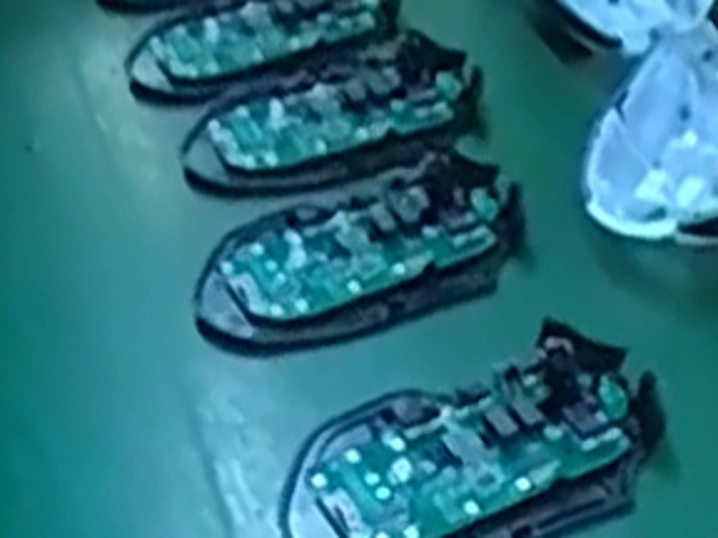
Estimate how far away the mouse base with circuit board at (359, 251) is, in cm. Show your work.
Edge pixels: (194, 317), (521, 201)
Physical span ~ 11.9 cm
Apparent span = sqrt((521 - 194)**2 + (317 - 201)**2) = 347 px
Focal length ~ 1620 px
Depth = focal length * physical span / apparent span = 1620 * 11.9 / 347 = 55.6 cm
